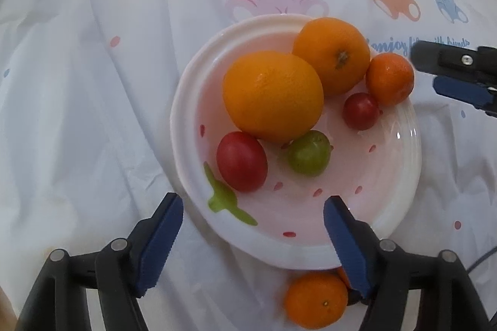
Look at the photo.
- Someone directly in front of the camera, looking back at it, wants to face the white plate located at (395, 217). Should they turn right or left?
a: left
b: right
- a: left
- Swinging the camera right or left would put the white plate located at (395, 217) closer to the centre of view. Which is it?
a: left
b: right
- b: right
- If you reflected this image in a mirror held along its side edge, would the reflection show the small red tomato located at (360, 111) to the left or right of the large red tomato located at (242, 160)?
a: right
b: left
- b: left
